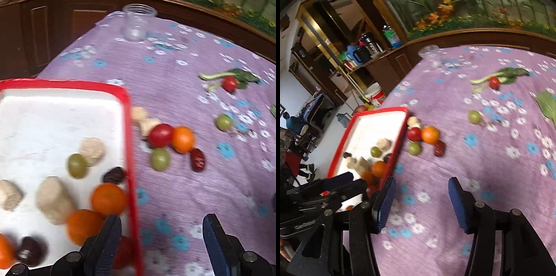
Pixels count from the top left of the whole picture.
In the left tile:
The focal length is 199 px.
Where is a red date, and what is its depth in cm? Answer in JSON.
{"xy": [198, 159], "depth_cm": 25.1}
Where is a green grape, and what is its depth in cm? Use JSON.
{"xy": [160, 158], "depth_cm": 23.3}
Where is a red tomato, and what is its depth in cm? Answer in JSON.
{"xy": [160, 134], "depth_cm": 23.0}
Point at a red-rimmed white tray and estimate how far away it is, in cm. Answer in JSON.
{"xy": [130, 149], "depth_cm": 21.9}
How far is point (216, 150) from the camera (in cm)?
28.7
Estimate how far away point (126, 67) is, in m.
0.34
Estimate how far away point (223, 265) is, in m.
0.07
